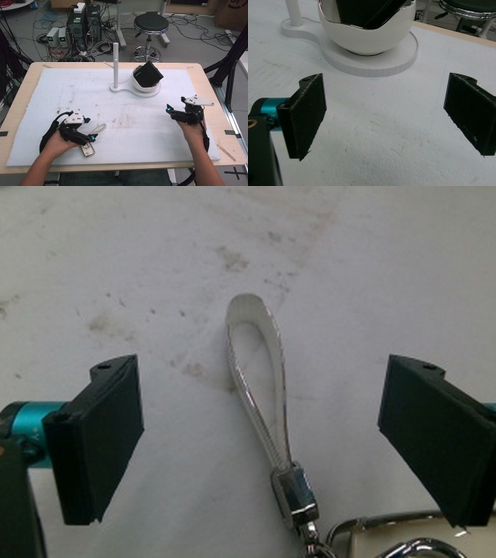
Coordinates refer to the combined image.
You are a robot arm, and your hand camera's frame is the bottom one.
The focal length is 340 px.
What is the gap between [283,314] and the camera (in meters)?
0.16

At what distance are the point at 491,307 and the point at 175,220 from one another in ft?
0.57

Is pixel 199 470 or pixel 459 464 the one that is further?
pixel 199 470

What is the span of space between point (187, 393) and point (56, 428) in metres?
0.07

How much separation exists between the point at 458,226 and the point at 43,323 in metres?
0.23

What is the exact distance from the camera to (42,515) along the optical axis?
0.359ft

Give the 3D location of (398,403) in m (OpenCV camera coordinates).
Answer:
(0.042, 0.009, 0.096)

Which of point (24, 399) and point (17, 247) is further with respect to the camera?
point (17, 247)

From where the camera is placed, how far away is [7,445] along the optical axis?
0.06 m

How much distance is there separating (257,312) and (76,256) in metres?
0.10

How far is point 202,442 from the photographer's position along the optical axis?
0.418 ft

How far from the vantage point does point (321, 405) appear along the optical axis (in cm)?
13.8

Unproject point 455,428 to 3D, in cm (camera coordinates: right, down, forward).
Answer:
(4.5, 1.2, 7.6)

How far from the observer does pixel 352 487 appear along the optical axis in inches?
4.81

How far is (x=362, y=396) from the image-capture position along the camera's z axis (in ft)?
0.47

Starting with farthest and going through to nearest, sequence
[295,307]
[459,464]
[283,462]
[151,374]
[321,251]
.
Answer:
[321,251] → [295,307] → [151,374] → [283,462] → [459,464]

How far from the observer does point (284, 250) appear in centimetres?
18.6
